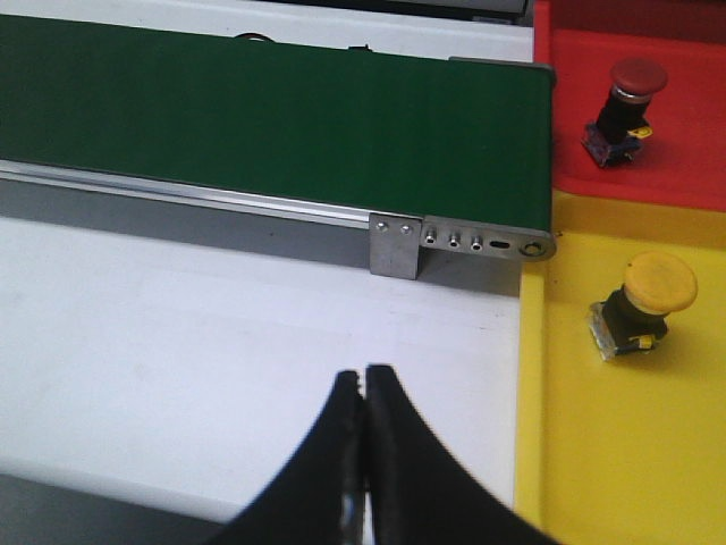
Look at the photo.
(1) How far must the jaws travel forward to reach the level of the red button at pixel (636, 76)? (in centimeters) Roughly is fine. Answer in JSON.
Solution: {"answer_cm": 32}
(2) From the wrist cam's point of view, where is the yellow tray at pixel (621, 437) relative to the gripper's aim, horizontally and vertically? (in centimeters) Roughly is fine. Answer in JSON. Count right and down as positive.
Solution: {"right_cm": 15, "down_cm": 14}
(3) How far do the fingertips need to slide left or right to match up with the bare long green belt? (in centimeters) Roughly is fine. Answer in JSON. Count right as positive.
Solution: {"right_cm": 4}
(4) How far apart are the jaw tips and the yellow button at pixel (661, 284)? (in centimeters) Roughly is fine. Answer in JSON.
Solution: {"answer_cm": 25}
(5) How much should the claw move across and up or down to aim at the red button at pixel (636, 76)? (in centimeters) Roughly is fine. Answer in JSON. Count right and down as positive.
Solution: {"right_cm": 19, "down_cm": -5}
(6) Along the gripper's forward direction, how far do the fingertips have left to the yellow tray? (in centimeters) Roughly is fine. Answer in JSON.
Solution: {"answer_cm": 18}
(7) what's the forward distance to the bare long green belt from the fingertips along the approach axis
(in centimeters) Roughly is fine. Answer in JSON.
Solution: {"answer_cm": 27}
